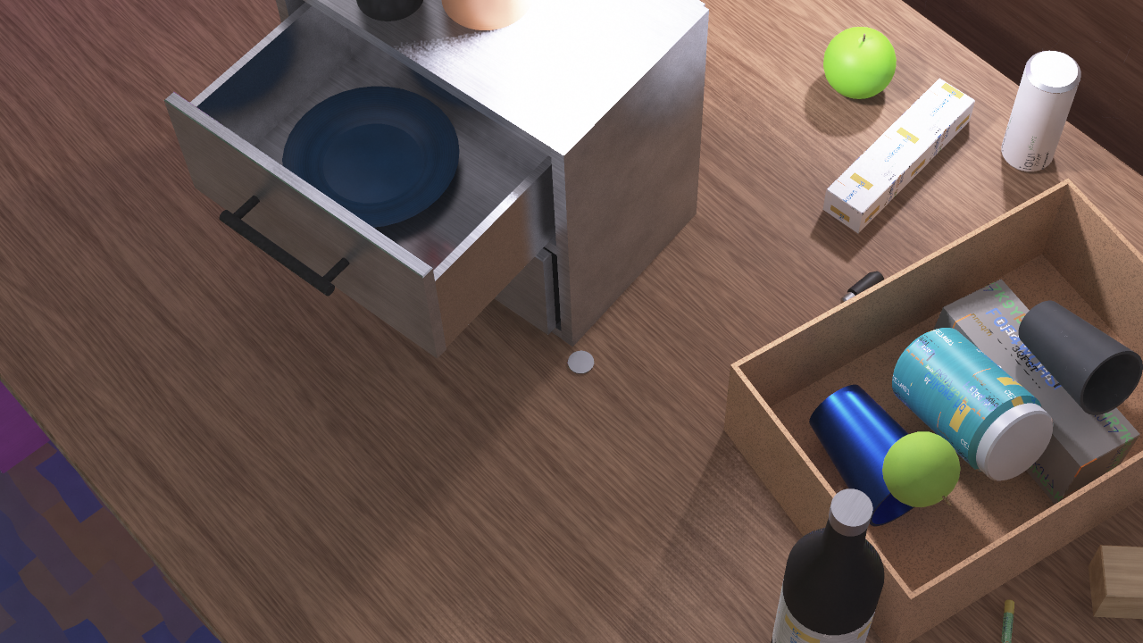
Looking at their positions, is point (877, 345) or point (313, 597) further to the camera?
point (877, 345)

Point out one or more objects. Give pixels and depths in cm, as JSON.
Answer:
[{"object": "plate", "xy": [375, 152], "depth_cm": 160.1}]

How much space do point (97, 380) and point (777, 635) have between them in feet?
2.294

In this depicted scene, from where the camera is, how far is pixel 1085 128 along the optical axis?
2.212 m

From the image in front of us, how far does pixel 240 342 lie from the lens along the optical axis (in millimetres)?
1691

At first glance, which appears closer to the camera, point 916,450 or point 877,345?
point 916,450

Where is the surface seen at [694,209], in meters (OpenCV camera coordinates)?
(0.124, -0.113, 1.746)

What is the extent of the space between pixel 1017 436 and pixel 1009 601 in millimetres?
153

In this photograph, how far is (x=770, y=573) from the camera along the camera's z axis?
61.00 inches

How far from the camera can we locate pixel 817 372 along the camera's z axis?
1634 mm

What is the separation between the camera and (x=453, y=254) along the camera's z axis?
142.1cm

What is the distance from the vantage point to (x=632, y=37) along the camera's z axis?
1485 millimetres

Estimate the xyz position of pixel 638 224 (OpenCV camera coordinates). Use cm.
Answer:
(6.4, -9.2, 164.4)

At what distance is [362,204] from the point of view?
156.9 centimetres

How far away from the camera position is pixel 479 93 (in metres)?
1.458

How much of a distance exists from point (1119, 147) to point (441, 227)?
1028mm

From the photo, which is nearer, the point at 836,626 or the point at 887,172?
the point at 836,626

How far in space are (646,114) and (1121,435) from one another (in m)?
0.505
